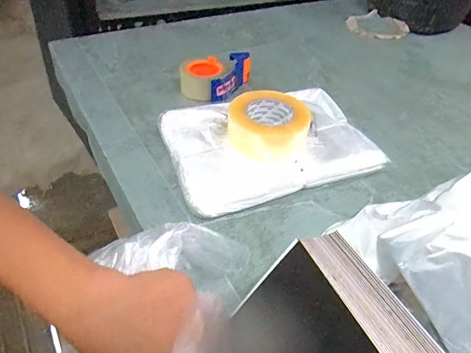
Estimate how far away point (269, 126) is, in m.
0.549
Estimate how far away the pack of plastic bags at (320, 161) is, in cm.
60.3
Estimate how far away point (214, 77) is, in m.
0.724
